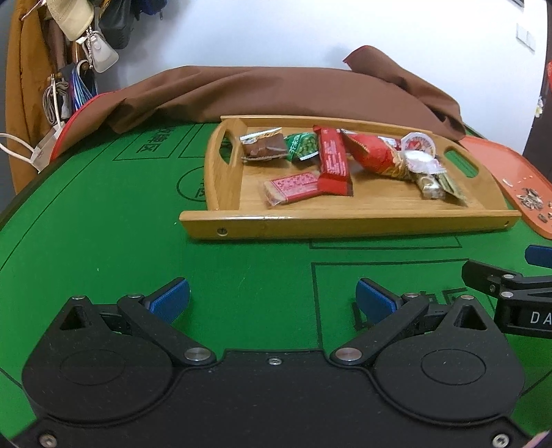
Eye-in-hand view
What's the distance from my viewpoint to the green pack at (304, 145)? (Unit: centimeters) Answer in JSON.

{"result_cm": 27.5}

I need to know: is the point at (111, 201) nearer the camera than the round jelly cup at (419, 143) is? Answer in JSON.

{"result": true}

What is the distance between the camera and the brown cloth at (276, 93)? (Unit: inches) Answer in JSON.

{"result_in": 16.0}

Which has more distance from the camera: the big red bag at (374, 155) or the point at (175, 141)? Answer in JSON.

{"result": "point at (175, 141)"}

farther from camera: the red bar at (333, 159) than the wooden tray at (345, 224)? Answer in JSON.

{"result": true}

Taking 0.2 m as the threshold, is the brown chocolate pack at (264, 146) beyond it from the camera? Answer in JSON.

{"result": true}

